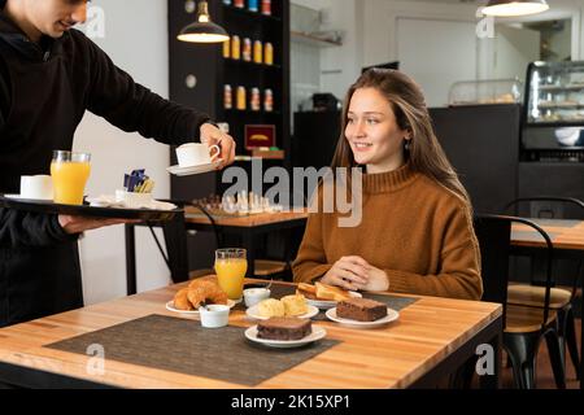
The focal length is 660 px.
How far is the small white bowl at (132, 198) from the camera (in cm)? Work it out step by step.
Endpoints: (114, 195), (154, 200)
Physical size ≈ 9.6 cm
Size in pixels = √((154 − 114)² + (200 − 195)²) = 40 px
Depth = focal length × physical size / size in pixels = 660 × 9.6 / 40 = 158.4 cm
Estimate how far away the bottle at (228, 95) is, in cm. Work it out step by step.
Endpoints: (228, 84), (228, 109)
Physical size ≈ 22.5 cm
Size in pixels = 109 − 84 = 25 px
Depth = focal length × physical size / size in pixels = 660 × 22.5 / 25 = 594.0 cm
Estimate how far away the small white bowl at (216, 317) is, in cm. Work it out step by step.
Endpoints: (198, 313), (229, 313)
Physical size ≈ 6.9 cm
Size in pixels = 229 − 198 = 31 px
Depth = focal length × physical size / size in pixels = 660 × 6.9 / 31 = 146.9 cm
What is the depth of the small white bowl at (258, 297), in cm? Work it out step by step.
Endpoints: (243, 296), (270, 296)
Physical size ≈ 6.9 cm
Size in pixels = 270 − 243 = 27 px
Depth = focal length × physical size / size in pixels = 660 × 6.9 / 27 = 168.7 cm
